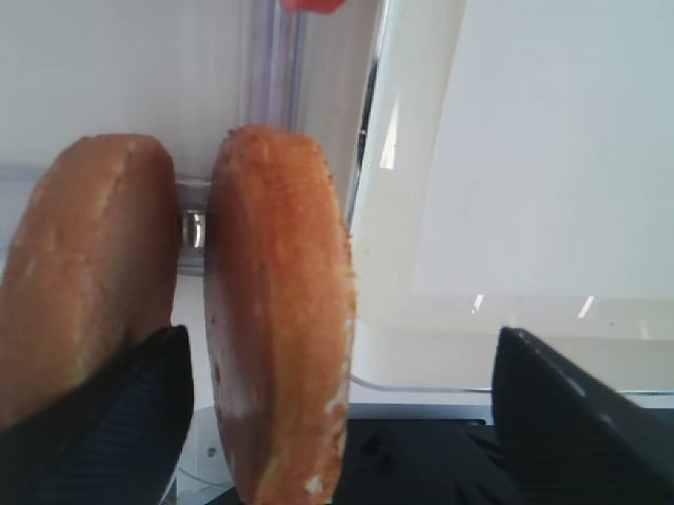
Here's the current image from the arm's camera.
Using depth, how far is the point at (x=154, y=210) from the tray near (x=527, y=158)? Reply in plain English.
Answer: Roughly 13 cm.
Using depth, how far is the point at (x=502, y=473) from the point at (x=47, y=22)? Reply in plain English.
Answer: Roughly 47 cm.
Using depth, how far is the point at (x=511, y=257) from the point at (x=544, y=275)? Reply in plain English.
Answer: Roughly 2 cm.
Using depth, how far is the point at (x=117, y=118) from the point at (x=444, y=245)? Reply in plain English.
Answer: Roughly 12 cm.
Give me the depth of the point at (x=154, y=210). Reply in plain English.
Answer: Roughly 13 cm.
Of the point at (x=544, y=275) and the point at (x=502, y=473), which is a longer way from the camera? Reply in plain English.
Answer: The point at (x=502, y=473) sits farther back.
